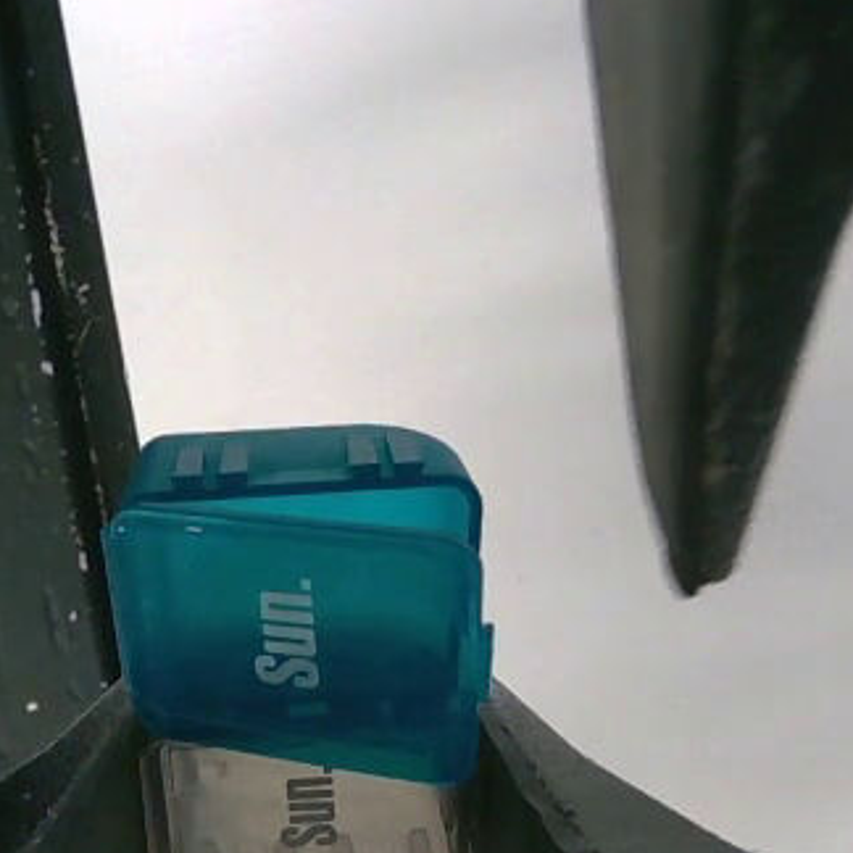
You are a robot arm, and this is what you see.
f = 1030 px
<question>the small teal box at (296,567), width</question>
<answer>The small teal box at (296,567) measures 0.042 meters across.</answer>
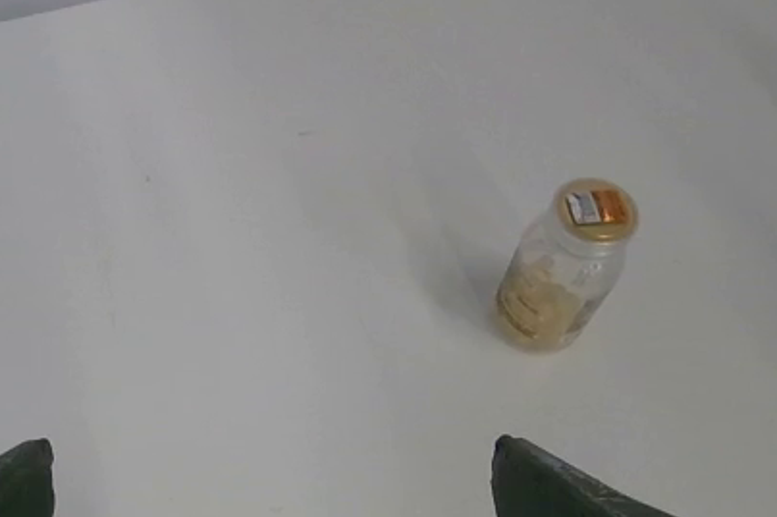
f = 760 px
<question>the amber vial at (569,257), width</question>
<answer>The amber vial at (569,257) measures 0.048 meters across.</answer>
